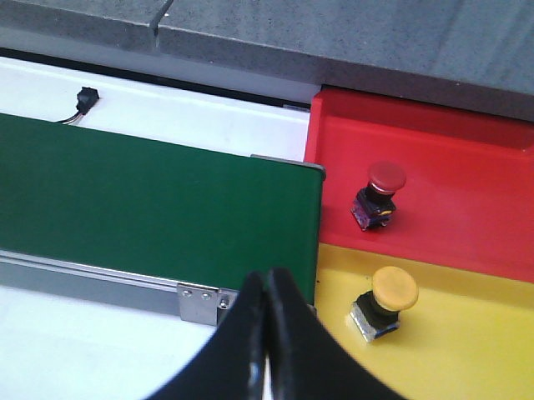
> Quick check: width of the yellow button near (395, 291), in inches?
approx. 1.5 in
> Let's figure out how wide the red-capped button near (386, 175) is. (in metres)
approx. 0.036 m
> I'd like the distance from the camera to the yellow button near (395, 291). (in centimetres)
approx. 33.4 cm
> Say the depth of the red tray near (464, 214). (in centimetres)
approx. 48.9 cm
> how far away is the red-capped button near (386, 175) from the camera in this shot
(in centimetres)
approx. 41.3 cm
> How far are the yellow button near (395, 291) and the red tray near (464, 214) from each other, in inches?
approx. 8.2 in
